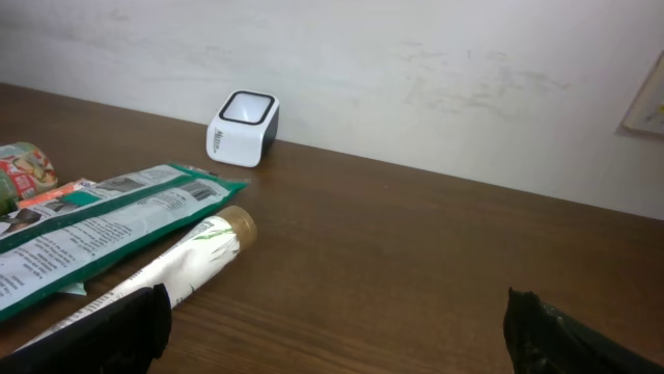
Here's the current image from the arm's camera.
**Question:** After rotating this photo by 180 degrees, is the green-lidded plastic jar at (28,178) to the left or right of the pale green packet at (143,203)?
**Answer:** right

**Question:** Bucketing x into two bins where bin 0 is the left half, which does the green-lidded plastic jar at (28,178) fall in, column 1 or column 0?
**Answer:** column 0

